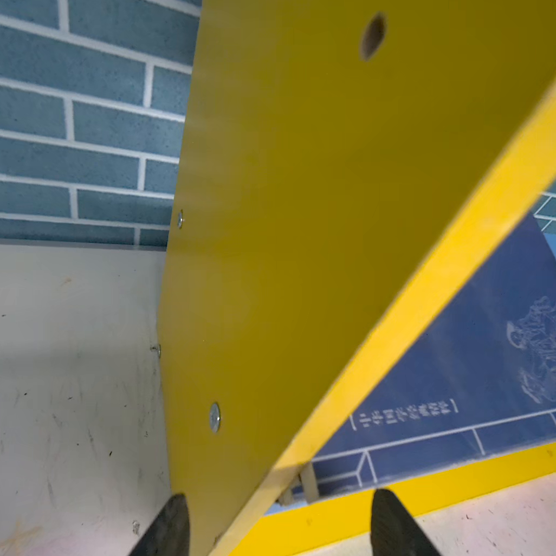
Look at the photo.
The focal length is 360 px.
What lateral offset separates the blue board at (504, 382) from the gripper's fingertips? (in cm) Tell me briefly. Close to 10 cm right.
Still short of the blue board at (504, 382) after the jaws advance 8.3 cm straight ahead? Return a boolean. false
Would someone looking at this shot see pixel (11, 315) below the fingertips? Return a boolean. False.
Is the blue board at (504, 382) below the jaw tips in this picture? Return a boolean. False.
